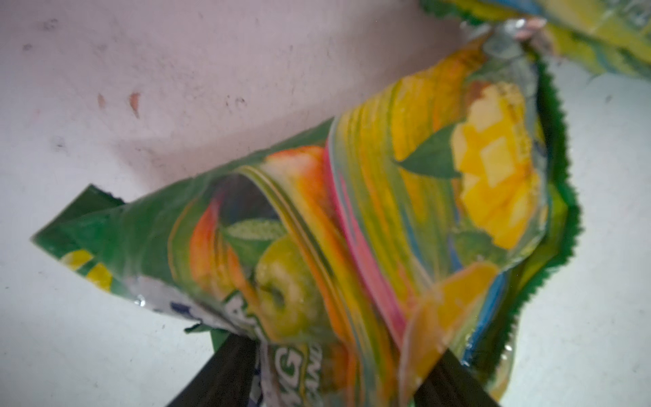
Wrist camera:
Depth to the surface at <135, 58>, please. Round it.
8 centimeters
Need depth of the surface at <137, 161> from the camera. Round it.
9 centimeters
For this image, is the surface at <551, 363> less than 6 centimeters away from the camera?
no
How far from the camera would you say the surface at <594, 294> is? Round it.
10 centimeters
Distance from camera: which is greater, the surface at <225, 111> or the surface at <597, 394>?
the surface at <597, 394>
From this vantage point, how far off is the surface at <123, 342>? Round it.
11 centimeters
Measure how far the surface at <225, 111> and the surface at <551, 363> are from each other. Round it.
18 centimeters
